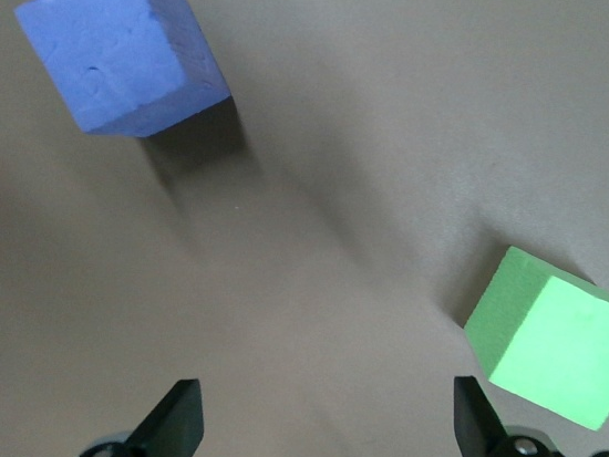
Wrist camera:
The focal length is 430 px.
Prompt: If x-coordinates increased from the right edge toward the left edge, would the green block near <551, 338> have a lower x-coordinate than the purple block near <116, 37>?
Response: yes

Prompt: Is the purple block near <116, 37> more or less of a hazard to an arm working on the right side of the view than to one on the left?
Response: less

